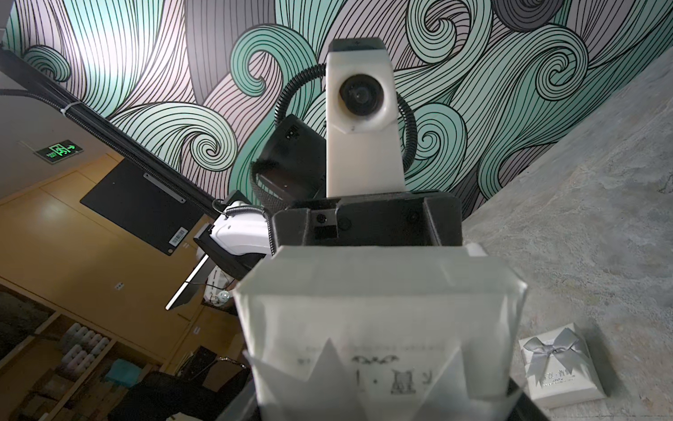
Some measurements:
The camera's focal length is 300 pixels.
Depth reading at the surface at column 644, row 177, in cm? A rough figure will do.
About 40 cm.
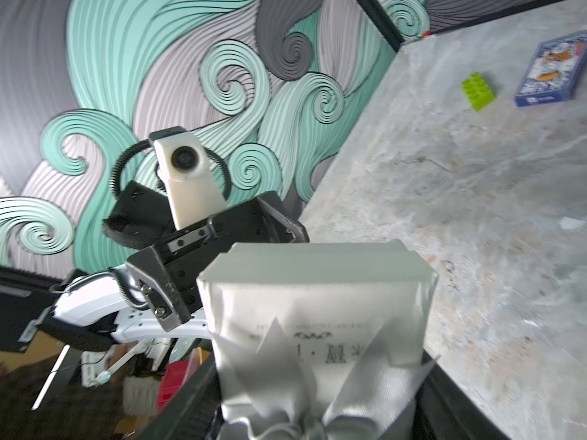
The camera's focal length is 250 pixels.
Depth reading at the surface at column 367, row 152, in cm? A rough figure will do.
About 61 cm.
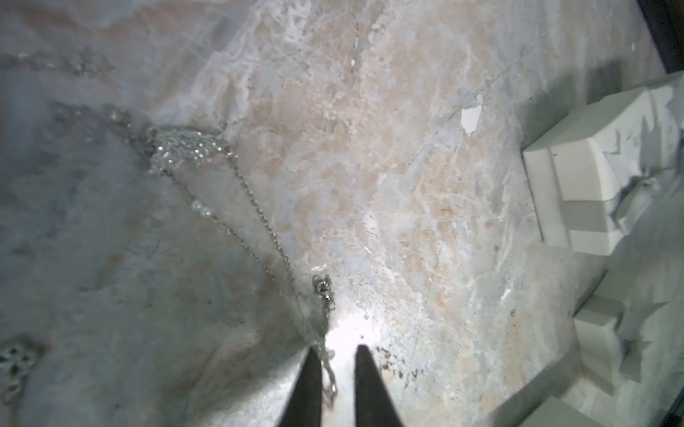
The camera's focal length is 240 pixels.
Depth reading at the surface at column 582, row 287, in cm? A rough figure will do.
About 21 cm.
